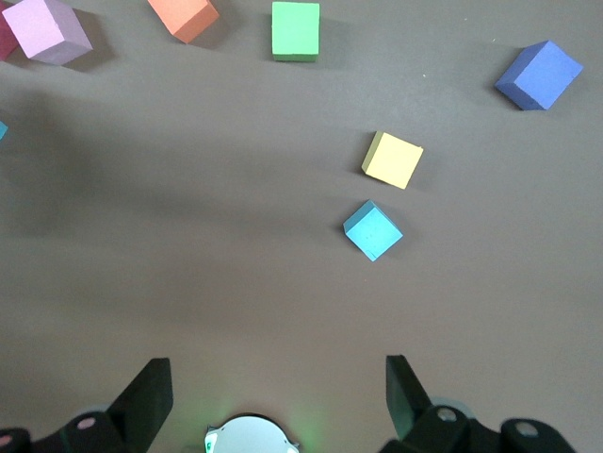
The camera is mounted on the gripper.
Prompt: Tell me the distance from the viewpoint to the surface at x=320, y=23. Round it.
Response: approximately 51 centimetres

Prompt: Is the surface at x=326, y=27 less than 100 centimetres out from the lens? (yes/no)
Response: yes

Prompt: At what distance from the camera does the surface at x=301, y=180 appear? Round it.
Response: approximately 57 centimetres

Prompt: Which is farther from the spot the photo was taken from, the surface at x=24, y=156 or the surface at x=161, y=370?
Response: the surface at x=24, y=156

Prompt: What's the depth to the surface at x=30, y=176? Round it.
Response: approximately 59 centimetres

